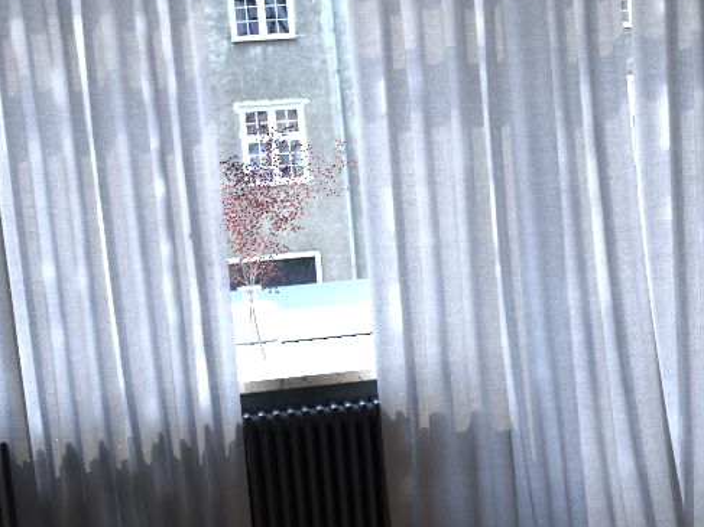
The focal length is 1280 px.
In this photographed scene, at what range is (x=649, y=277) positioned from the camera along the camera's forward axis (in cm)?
412

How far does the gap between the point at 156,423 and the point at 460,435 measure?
95cm

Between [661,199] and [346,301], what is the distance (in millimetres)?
1097

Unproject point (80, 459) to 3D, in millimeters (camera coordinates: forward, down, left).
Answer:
(3876, 597, 825)

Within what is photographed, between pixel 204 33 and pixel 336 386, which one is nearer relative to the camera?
pixel 204 33

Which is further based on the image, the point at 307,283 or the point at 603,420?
the point at 307,283

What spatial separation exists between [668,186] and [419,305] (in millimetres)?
891

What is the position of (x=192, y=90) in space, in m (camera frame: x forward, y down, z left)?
(3.84, -0.51, 0.47)

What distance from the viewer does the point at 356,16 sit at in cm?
393

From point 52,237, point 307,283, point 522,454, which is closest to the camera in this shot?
point 52,237

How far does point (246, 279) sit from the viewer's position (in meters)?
4.15

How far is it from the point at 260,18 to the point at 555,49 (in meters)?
0.97

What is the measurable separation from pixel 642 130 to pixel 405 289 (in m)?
0.91

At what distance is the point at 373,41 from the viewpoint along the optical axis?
3933mm

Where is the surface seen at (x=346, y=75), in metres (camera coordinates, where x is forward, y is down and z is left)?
(4.33, -0.62, 0.02)

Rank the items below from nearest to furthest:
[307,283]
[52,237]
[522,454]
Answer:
[52,237]
[522,454]
[307,283]

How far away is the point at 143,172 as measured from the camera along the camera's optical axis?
12.6ft

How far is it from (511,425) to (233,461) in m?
0.89

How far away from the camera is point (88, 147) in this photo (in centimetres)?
381

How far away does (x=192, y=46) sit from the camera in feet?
12.6

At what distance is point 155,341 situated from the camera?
3.88 metres

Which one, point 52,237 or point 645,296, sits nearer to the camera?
point 52,237

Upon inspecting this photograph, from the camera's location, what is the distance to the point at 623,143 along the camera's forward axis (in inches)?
159
